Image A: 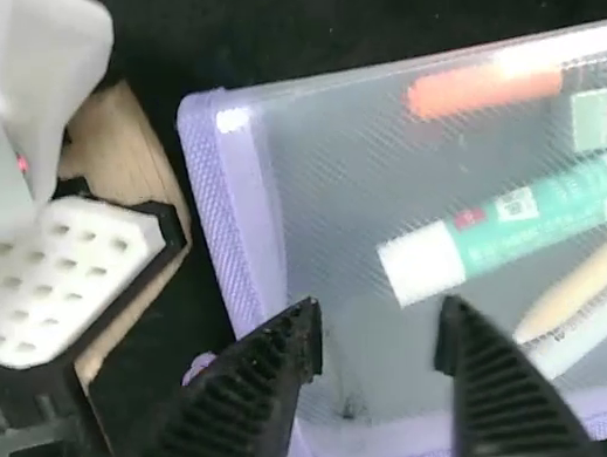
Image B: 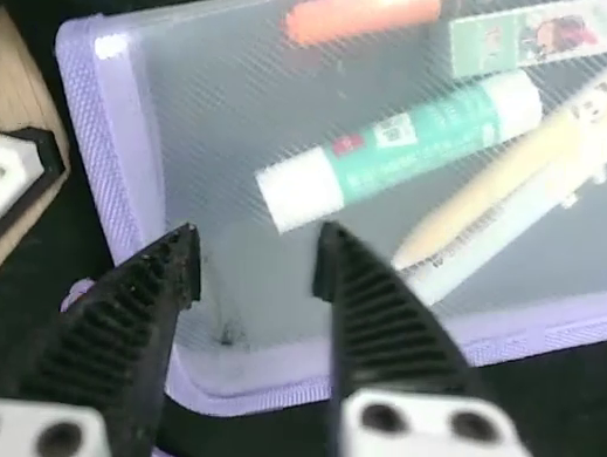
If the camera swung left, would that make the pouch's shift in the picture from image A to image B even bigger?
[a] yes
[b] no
[b]
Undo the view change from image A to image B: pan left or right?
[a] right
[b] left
[b]
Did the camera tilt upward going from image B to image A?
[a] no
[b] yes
[b]
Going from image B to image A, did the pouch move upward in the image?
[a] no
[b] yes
[a]
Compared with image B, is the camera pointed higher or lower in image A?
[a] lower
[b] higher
[b]
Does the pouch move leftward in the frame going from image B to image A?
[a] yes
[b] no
[b]
